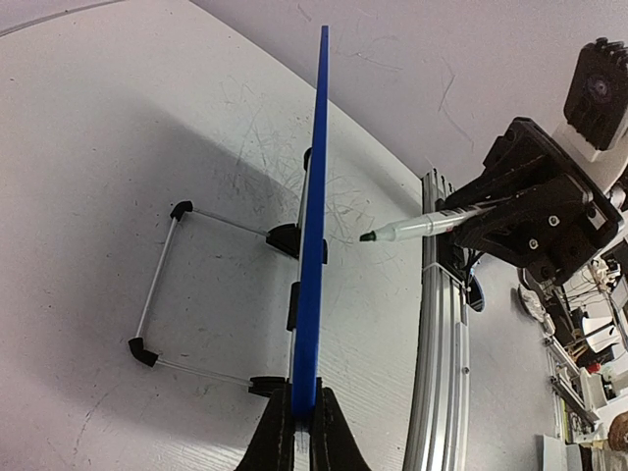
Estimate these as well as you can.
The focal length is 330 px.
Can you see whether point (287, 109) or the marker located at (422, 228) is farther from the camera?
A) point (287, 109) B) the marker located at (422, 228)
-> A)
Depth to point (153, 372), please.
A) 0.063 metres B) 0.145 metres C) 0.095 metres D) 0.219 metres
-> D)
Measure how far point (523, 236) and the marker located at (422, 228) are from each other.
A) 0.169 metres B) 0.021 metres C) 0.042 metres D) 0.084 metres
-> D)
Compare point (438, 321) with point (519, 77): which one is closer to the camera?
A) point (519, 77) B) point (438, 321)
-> B)
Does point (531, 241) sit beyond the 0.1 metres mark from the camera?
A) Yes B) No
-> A)
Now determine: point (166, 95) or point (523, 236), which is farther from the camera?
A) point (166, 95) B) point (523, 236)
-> A)
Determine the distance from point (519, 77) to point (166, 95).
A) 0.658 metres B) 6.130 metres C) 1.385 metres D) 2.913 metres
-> A)
